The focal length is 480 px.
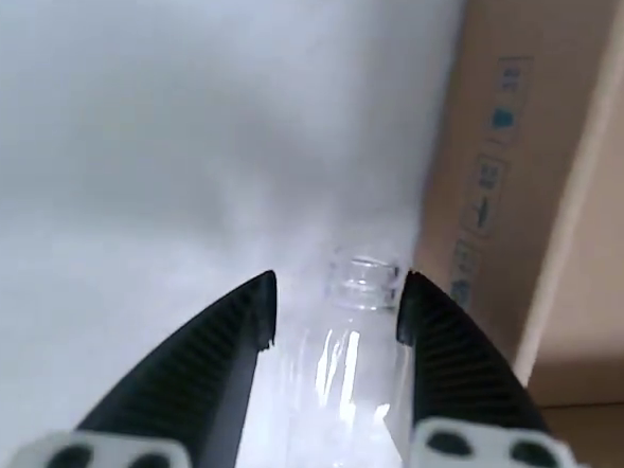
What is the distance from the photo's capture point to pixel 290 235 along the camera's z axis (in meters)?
0.155

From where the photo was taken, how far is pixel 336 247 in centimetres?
16.0

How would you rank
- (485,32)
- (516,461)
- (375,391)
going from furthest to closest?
(375,391) > (485,32) > (516,461)

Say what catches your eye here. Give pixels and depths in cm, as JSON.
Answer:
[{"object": "open-necked bottle", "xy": [349, 358], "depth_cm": 17.2}]

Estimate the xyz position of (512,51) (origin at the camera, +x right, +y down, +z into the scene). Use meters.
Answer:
(0.052, -0.047, 0.124)

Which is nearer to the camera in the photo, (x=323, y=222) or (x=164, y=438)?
(x=164, y=438)

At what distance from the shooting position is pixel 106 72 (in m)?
0.131

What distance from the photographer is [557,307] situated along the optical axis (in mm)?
187

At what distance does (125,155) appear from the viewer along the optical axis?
0.453 ft

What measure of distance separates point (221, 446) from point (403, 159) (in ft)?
0.336

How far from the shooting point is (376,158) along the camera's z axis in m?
0.153

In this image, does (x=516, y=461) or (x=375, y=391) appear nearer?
(x=516, y=461)

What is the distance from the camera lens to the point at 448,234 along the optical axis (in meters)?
0.147

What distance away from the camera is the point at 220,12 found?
0.435ft

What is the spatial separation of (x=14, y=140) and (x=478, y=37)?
5.28 inches

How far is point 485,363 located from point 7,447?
0.151 meters

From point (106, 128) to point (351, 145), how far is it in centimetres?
7.1

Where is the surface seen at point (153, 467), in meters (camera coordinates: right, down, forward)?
(-0.024, 0.036, 0.073)
